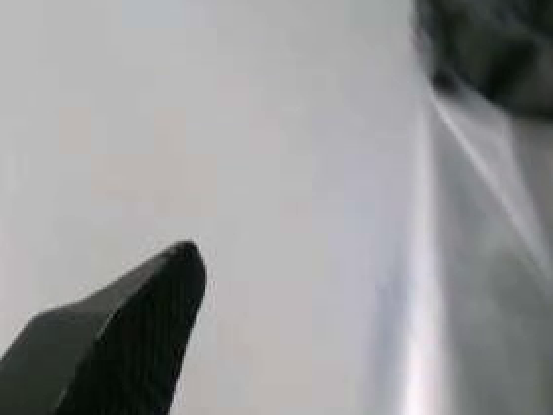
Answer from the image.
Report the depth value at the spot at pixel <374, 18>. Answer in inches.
10.1
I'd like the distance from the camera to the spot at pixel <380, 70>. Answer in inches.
10.2
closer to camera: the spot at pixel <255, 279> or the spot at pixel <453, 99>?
spot at pixel <453, 99>
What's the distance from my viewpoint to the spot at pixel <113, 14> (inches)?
13.9
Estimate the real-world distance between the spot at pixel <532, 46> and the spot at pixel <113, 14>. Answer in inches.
9.3
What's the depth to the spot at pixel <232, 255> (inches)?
13.0
